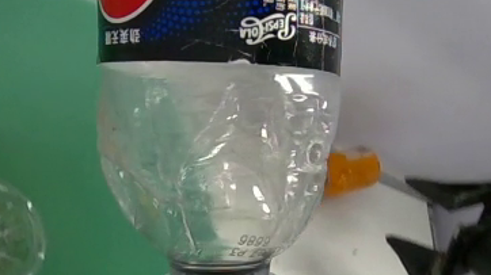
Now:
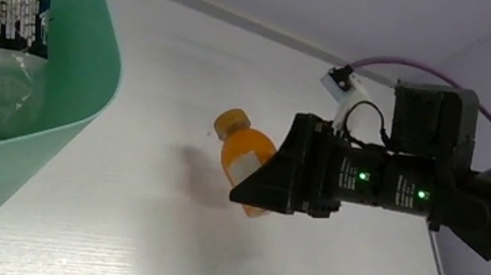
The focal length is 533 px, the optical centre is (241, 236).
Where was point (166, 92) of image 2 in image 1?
hidden
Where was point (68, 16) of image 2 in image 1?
hidden
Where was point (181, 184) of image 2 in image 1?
out of view
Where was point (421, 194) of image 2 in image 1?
moved
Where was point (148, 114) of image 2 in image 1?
hidden
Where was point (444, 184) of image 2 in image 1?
moved
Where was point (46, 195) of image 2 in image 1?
out of view
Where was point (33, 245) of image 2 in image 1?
out of view
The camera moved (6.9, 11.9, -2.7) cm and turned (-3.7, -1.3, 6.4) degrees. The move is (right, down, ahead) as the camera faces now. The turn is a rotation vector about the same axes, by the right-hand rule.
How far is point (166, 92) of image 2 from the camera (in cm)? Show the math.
Same point in image 1: hidden, so can't triangulate
Depth by eye ~ 65.1 cm
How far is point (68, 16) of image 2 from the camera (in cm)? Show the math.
Same point in image 1: hidden, so can't triangulate
Depth by eye ~ 31.4 cm
